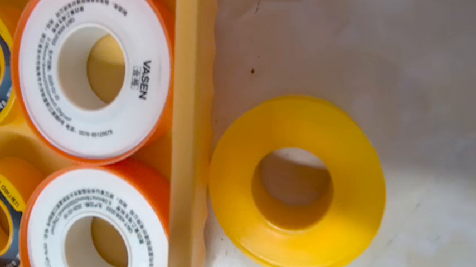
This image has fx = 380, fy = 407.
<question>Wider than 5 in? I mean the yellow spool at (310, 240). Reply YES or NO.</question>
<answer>NO</answer>
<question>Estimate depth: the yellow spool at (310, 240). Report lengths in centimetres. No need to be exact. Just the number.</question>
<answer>13</answer>
